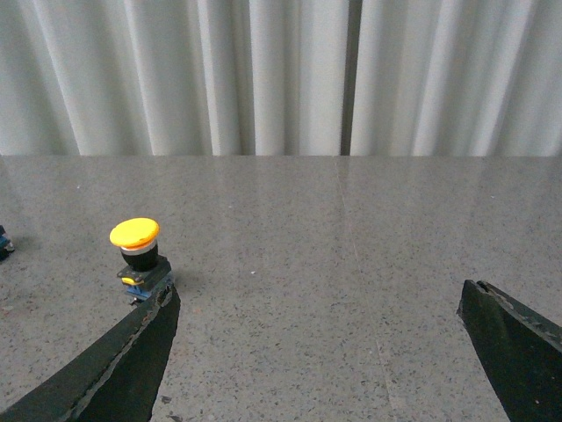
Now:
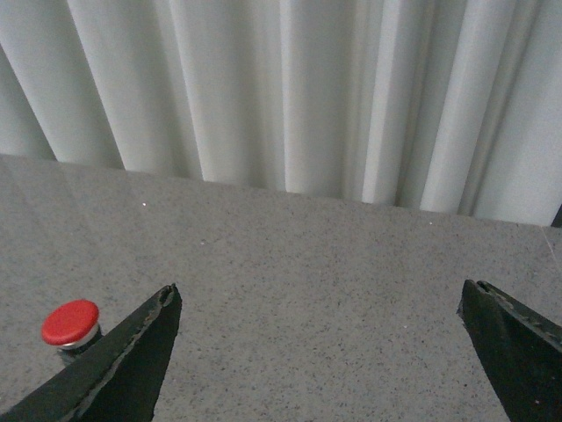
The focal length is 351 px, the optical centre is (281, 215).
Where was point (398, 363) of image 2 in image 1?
[223, 221]
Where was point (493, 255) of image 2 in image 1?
[298, 169]
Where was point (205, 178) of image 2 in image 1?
[81, 152]
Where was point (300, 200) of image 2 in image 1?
[163, 156]
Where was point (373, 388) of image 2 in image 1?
[204, 233]
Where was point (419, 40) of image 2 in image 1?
[227, 27]
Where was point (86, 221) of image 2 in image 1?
out of view
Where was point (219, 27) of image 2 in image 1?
[78, 20]
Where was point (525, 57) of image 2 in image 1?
[297, 39]
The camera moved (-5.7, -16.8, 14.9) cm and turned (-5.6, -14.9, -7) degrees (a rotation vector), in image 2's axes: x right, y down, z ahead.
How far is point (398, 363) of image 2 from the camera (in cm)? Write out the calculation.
Same point in image 1: (223, 221)
Lens distortion: small
Without the rotation = (223, 221) rotated by (5.6, 14.9, 7) degrees = (317, 185)
Shift in y = 185 − 363 = -178 px
Pixels from centre = 185 − 215 = -30 px
Depth = (focal length × move down − pixels from centre × move ahead) / shift = (351 × (-16.8) − (-30) × 14.9) / (-178) = (-5896.8 − (-447)) / (-178) = -5449.8 / (-178) = 30.6 cm
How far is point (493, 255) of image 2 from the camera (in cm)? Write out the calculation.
Same point in image 1: (298, 169)
Lens distortion: small
Without the rotation = (298, 169) rotated by (5.6, 14.9, 7) degrees = (402, 139)
Shift in y = 139 − 255 = -116 px
Pixels from centre = 139 − 215 = -76 px
Depth = (focal length × move down − pixels from centre × move ahead) / shift = (351 × (-16.8) − (-76) × 14.9) / (-116) = (-5896.8 − (-1132.4)) / (-116) = -4764.4 / (-116) = 41.1 cm
